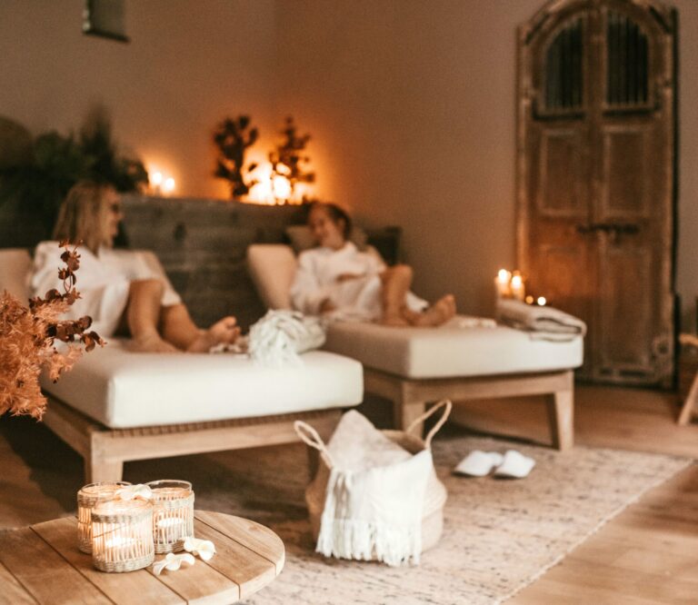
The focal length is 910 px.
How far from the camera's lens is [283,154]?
6.55 meters

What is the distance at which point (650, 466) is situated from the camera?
3.23 metres

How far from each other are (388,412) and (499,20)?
275 centimetres

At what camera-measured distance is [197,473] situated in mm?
3109

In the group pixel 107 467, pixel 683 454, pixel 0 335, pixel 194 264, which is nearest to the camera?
pixel 0 335

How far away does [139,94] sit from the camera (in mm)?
5961

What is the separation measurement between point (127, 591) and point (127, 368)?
1230mm

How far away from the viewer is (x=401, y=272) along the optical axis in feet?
13.4

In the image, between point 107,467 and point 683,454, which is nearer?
point 107,467

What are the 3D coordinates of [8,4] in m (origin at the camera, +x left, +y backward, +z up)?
(1.97, -5.25, 1.72)

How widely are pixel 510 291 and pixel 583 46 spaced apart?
148 centimetres

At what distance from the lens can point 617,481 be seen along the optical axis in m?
3.02

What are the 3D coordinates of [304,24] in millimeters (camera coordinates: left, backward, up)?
(321, -6602, 2029)

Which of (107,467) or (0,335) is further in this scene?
(107,467)

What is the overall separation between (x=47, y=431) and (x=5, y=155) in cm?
197

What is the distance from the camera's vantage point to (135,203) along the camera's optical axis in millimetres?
4668

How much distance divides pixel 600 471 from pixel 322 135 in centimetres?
401

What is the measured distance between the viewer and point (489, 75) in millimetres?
5664

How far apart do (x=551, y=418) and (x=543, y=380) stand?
0.17 meters

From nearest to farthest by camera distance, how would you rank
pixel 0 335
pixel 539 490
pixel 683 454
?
pixel 0 335
pixel 539 490
pixel 683 454

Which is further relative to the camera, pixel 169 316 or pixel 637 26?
pixel 637 26

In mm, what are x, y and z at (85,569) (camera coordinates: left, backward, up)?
(418, -1440, -424)

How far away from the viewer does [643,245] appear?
5.07m
